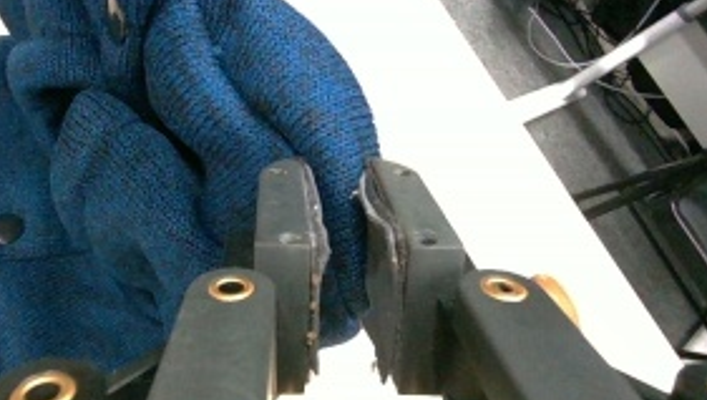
**in the picture how much farther away the spot at (673, 164) is than the spot at (532, 235)**
approx. 714 mm

**Which one is closer up, the spot at (650, 262) or the spot at (237, 31)?**
the spot at (237, 31)

**In this picture, how far from the camera is the spot at (388, 285)?**
approx. 82 mm

**Can you tell how far the spot at (662, 104) is from the camera?**
approx. 1788 mm

**Length of the straight line joining the spot at (650, 262) and the spot at (237, 31)?**
approx. 1745 mm

